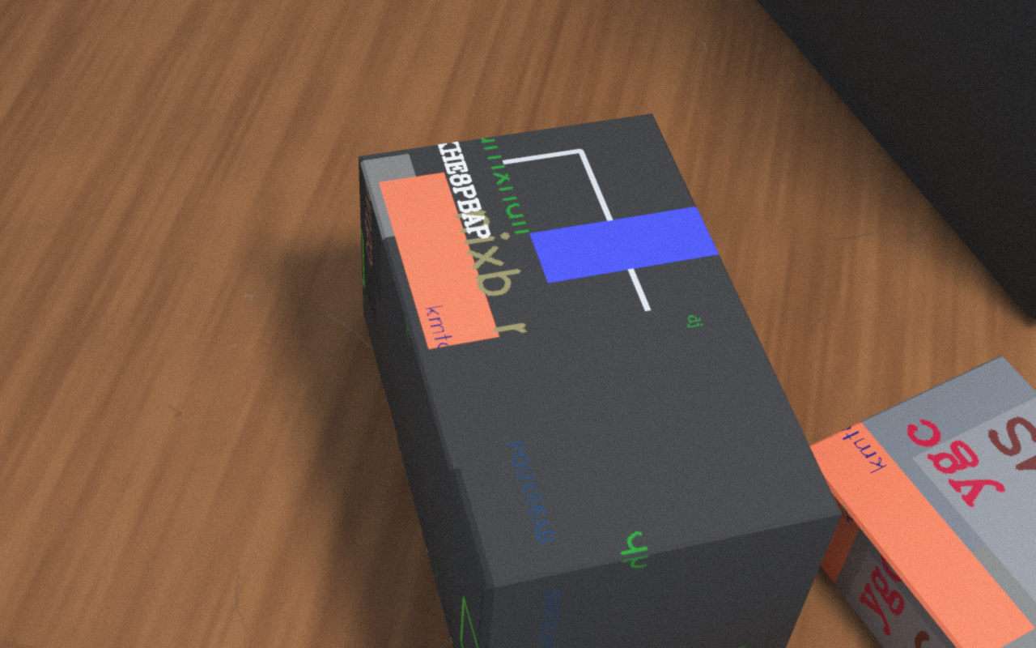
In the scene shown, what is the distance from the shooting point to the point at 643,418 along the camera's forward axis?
13.11 inches

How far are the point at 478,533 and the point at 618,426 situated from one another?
42mm

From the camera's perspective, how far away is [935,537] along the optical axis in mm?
359

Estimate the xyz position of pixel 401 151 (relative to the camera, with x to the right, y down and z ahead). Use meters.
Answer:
(-0.030, -0.044, 0.382)

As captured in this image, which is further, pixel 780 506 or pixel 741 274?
pixel 741 274

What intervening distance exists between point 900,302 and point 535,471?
16.9 cm

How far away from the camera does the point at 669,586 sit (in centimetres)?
32.5

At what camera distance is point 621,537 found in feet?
1.027

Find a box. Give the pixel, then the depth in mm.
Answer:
(583, 398), 336 mm

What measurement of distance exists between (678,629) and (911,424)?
0.281 ft

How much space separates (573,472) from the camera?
0.323 meters

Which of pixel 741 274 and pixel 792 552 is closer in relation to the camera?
pixel 792 552

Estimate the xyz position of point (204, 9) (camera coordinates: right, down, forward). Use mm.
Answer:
(-107, -107, 511)

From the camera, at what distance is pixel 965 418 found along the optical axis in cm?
38.3

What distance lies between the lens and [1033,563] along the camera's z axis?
0.356 meters

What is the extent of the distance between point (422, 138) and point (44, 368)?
0.456 feet

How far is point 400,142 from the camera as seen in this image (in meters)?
0.476

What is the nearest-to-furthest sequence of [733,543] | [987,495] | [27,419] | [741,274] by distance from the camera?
[733,543] → [987,495] → [27,419] → [741,274]
